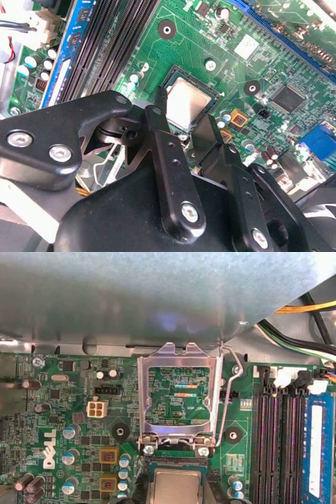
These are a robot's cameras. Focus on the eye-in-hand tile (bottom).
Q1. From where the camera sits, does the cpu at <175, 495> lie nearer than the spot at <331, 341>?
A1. yes

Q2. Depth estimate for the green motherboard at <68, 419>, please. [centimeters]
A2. I'd say 16.5 centimeters.

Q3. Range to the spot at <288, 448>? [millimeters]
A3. Maybe 166 millimeters.

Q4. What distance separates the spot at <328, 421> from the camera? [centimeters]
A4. Looks like 14.2 centimeters.

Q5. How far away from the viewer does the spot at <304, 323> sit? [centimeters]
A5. 18.5 centimeters or so.

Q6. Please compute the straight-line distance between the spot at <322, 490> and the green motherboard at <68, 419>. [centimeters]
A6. They're about 16.0 centimeters apart.

